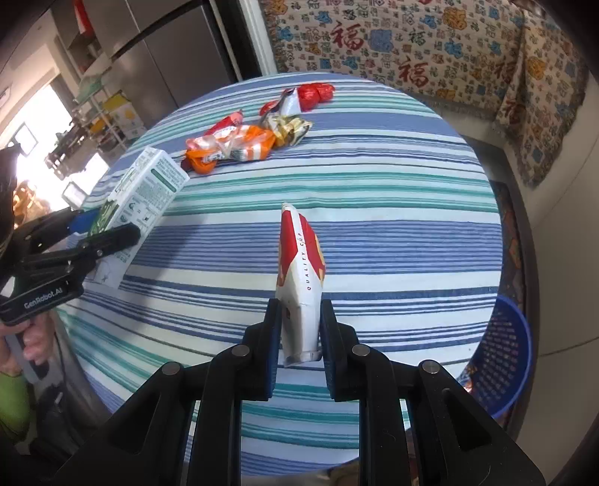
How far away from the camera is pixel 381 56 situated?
57.9 centimetres

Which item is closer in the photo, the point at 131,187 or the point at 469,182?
the point at 131,187

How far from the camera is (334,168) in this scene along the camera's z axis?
0.771 feet

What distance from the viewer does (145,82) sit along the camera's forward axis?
835 mm

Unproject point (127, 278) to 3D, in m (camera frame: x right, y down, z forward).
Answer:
(-0.193, 0.036, 0.208)

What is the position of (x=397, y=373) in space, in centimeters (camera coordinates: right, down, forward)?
(3.6, 4.5, 6.8)

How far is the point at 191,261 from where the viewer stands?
204 millimetres

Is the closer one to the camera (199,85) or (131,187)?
(131,187)

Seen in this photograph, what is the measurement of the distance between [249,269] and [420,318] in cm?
14.4

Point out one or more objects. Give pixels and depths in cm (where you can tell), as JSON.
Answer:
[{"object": "striped round tablecloth", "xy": [392, 194], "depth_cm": 20.7}, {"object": "blue plastic basket", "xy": [503, 359]}]

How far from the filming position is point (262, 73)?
2.418ft

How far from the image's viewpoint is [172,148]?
32.2cm

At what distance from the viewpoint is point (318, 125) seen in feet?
0.92

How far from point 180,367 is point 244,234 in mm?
154

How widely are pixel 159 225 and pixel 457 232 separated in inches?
12.57

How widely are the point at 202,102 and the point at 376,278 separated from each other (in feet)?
1.65

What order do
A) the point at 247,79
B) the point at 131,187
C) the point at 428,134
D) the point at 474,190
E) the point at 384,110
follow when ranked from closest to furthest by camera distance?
the point at 131,187 < the point at 474,190 < the point at 428,134 < the point at 384,110 < the point at 247,79

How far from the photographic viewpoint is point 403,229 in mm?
188
